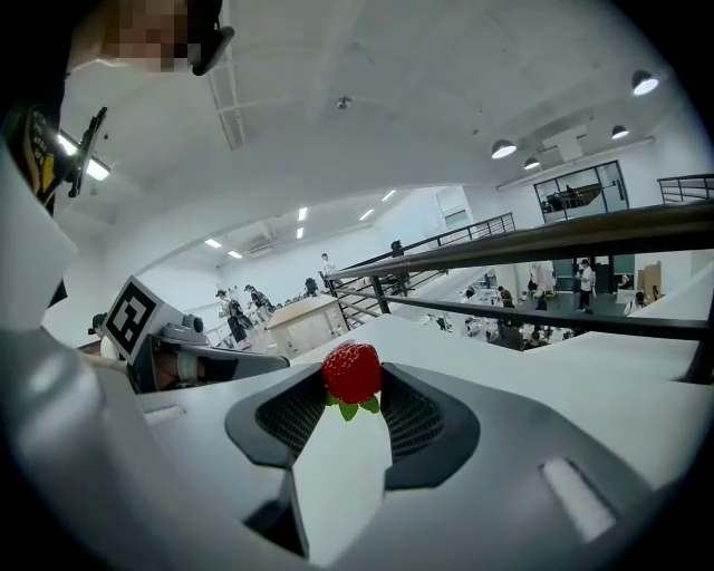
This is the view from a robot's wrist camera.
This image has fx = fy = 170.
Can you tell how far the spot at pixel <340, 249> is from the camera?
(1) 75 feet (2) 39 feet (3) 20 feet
3
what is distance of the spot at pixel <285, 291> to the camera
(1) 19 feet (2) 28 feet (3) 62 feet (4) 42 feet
1
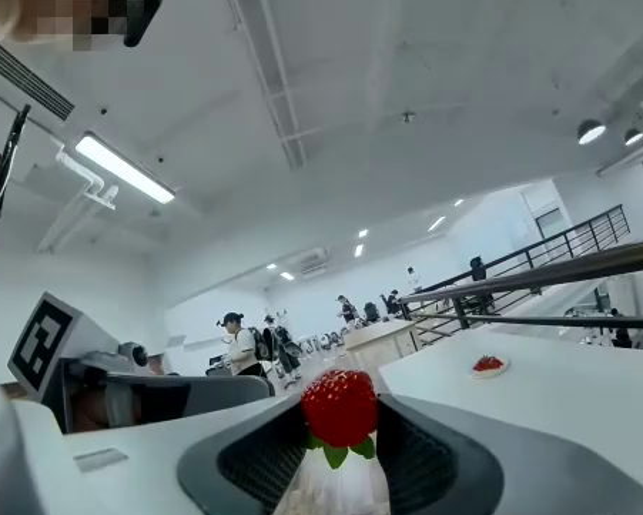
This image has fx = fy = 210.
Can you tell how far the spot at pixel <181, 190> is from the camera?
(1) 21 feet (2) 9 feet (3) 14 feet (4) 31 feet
2
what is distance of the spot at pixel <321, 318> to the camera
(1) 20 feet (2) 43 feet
1
